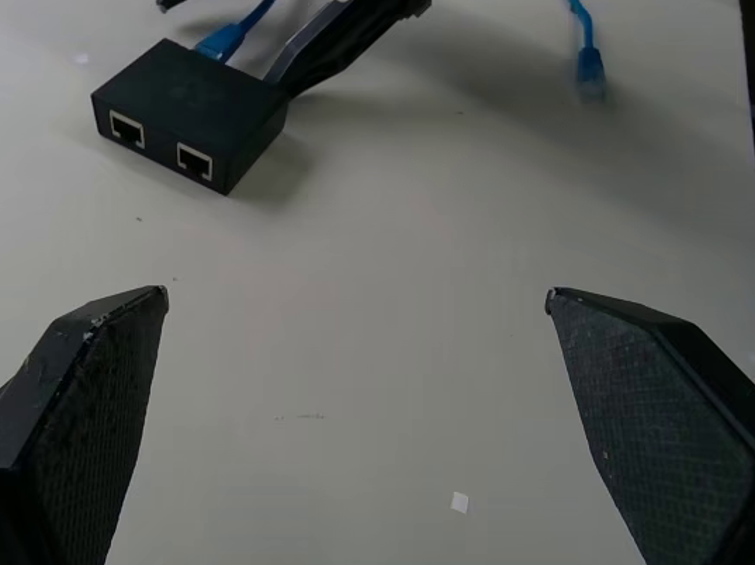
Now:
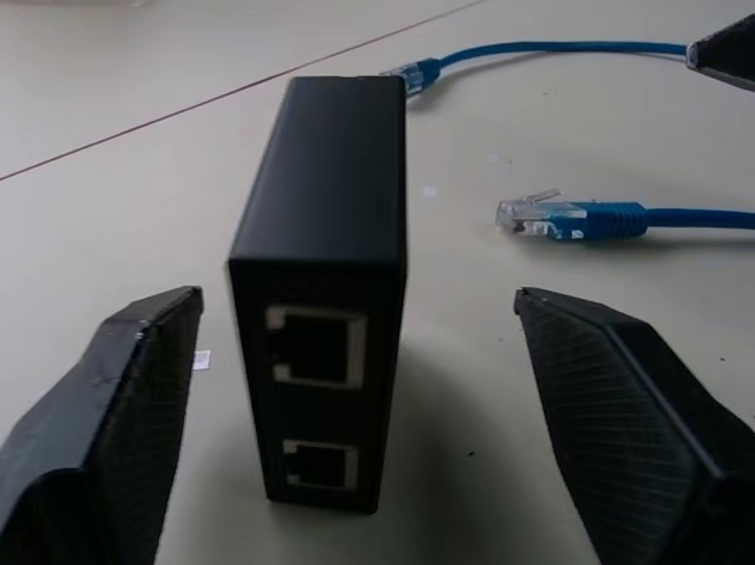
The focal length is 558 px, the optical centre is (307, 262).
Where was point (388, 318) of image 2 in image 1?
moved
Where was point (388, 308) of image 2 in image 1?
moved
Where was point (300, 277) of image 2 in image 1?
moved
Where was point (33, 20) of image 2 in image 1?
out of view
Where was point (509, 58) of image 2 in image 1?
out of view
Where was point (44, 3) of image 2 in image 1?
out of view
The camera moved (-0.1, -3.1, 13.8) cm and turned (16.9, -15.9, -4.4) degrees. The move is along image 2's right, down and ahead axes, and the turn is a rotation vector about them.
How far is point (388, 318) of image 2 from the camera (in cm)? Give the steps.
Same point in image 1: it moved, so can't triangulate
Depth by eye ≈ 7.0 cm
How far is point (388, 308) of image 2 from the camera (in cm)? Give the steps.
Same point in image 1: it moved, so can't triangulate
Depth by eye ≈ 6.9 cm
